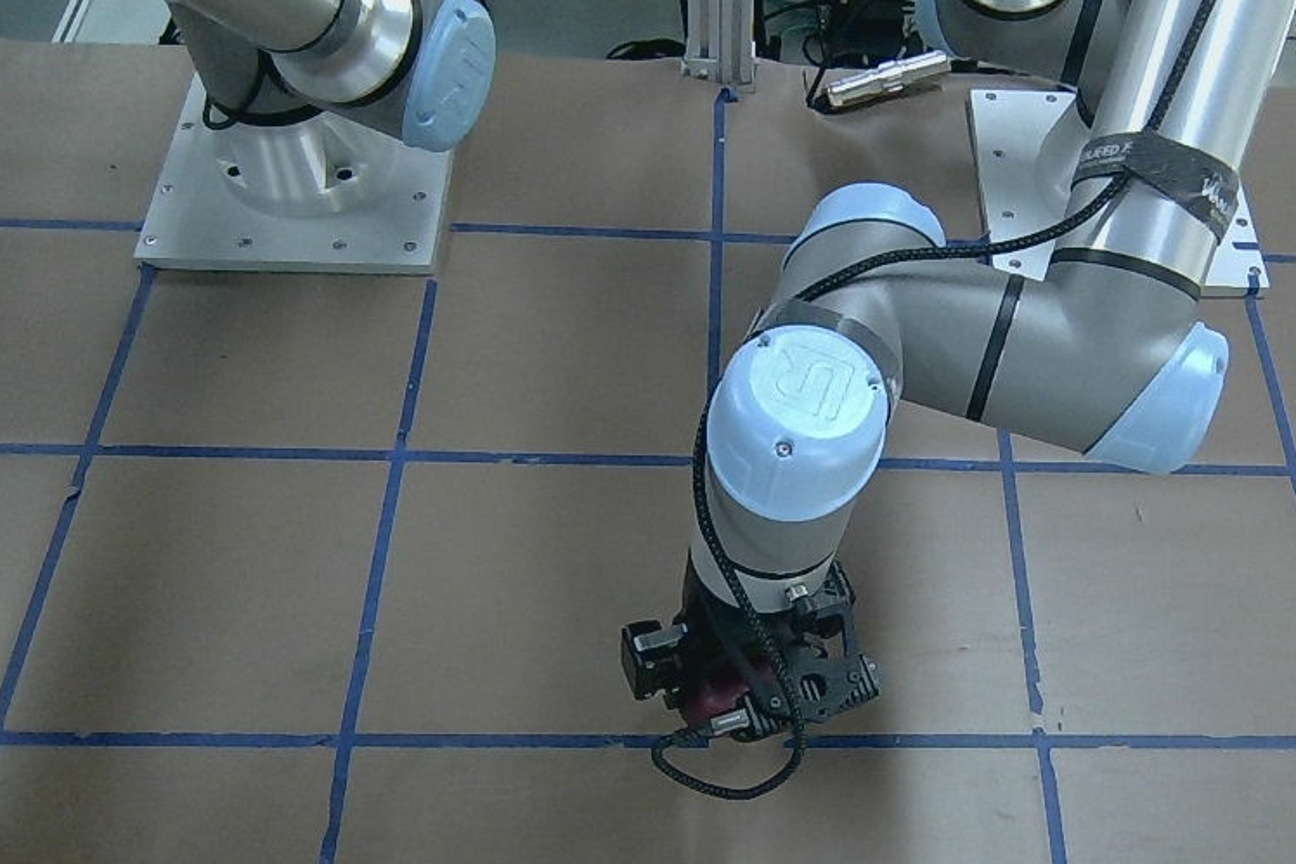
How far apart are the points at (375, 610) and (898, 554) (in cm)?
39.6
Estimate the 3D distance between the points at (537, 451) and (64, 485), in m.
0.362
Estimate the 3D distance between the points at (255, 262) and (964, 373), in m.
0.741
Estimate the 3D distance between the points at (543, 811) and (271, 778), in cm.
18.8
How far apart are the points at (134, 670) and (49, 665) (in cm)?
6.0
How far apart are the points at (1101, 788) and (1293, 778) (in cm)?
14.0
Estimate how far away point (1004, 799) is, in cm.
84.0
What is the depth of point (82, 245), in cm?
105.3
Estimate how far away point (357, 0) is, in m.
0.809
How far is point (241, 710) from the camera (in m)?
0.847
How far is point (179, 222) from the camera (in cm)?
105.2
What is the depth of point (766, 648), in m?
0.665
